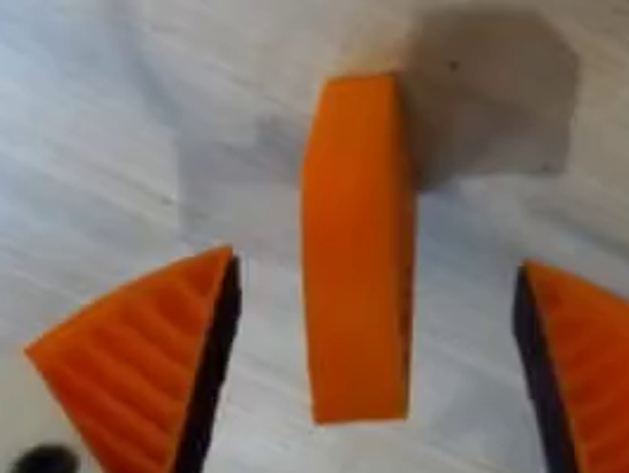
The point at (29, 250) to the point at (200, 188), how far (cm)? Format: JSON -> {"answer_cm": 6.0}
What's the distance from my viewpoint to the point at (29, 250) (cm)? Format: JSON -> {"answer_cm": 27.0}
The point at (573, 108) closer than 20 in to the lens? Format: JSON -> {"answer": true}
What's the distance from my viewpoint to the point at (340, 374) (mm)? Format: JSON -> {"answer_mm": 172}
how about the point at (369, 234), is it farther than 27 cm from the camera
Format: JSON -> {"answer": false}
